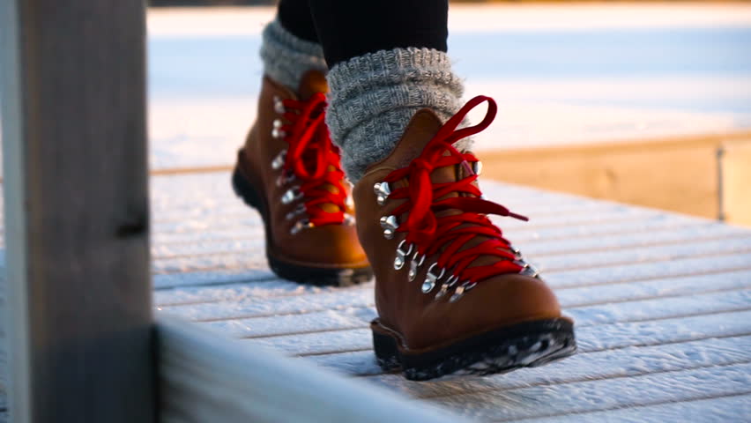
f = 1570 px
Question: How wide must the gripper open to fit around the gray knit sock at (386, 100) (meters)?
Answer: 0.12 m

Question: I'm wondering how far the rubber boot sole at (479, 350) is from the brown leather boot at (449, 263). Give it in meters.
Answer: 0.08 m

